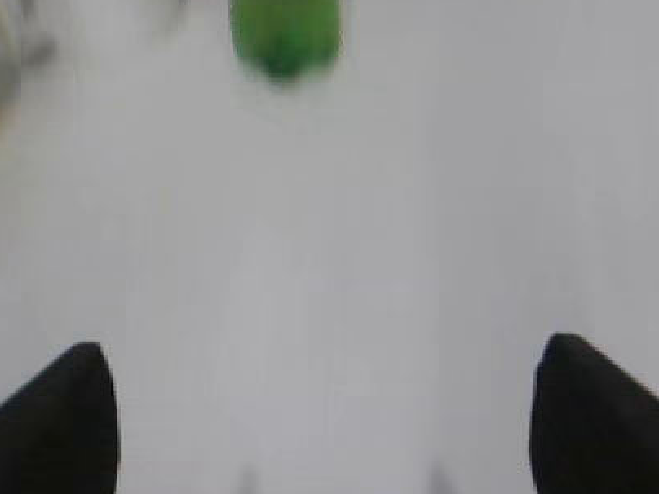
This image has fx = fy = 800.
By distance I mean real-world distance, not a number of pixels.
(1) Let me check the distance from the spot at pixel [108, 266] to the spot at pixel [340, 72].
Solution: About 16.5 cm
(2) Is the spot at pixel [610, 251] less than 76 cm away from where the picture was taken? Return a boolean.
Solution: True
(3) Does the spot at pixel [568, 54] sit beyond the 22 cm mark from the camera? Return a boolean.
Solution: True
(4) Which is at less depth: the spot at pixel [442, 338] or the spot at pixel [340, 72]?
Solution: The spot at pixel [442, 338]
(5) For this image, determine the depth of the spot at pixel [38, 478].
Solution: About 9.3 cm
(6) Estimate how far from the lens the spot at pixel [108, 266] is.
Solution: About 36.5 cm
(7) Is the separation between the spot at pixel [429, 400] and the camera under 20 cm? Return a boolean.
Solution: False
